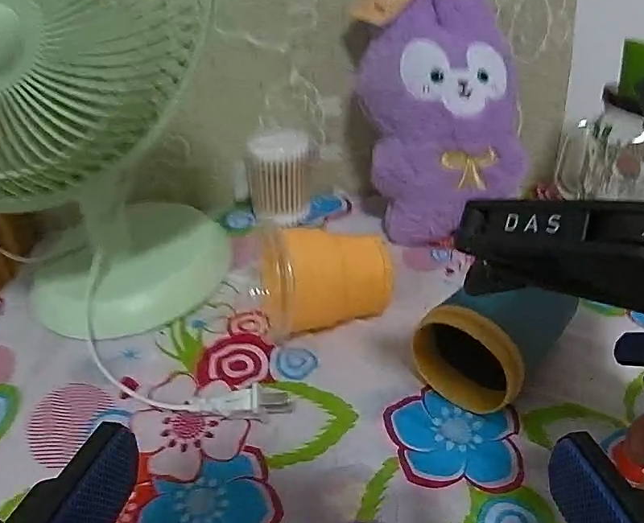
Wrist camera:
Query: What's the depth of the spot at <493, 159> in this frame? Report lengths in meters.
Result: 0.369
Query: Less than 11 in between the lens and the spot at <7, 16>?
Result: Yes.
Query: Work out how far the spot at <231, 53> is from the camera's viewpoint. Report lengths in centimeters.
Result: 39.5
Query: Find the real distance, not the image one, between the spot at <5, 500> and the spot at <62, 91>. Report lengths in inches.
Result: 8.5
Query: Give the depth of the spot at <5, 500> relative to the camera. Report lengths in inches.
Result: 8.2
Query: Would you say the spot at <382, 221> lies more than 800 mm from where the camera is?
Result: No.
